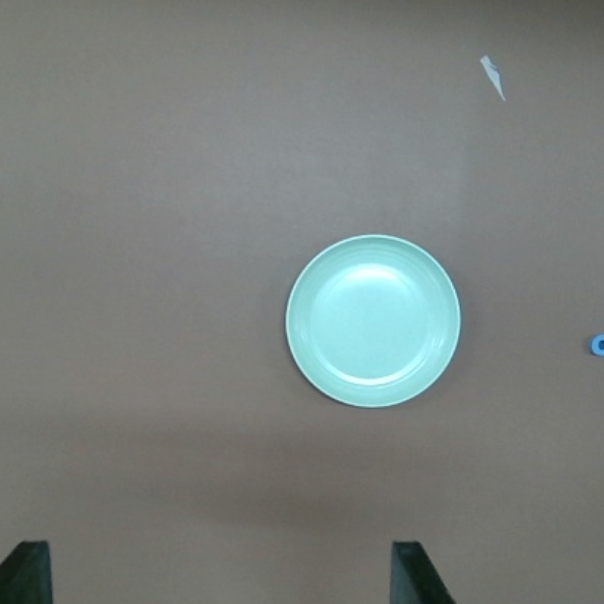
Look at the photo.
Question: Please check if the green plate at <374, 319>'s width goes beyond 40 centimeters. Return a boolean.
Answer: false

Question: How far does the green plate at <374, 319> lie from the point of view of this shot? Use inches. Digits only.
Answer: 26.6

